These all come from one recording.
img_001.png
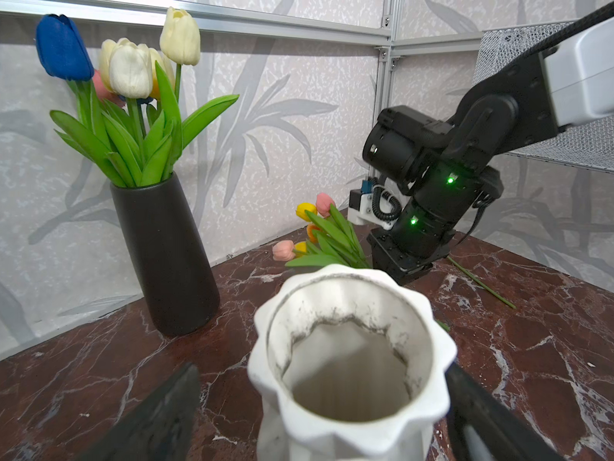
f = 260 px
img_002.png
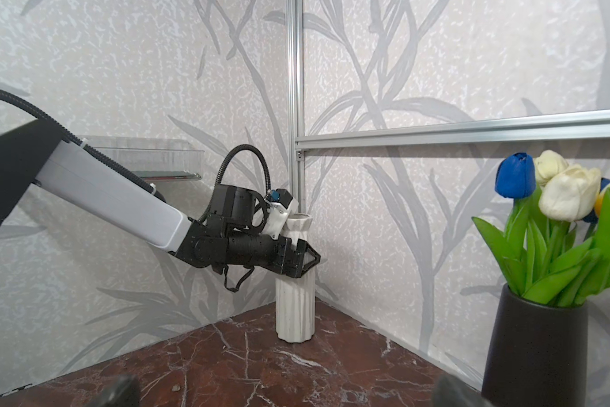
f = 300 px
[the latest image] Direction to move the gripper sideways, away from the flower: left.
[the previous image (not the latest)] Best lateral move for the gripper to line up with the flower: left.
